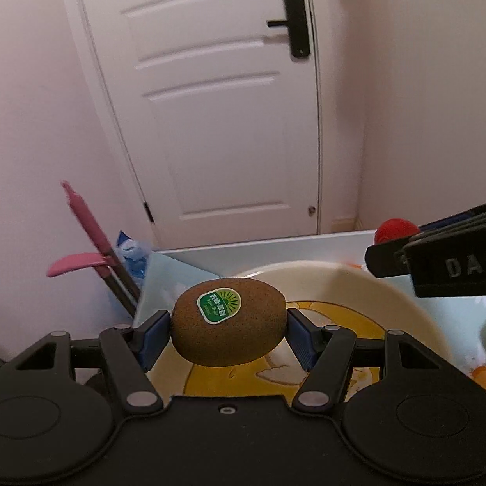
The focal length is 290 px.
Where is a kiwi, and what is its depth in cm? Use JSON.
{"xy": [227, 322], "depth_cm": 12.8}
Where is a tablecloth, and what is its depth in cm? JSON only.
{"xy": [465, 310], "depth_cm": 19.1}
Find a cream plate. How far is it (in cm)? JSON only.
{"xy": [368, 287], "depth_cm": 19.9}
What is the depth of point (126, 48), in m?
0.797
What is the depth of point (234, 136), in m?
1.044
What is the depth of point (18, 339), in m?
0.526
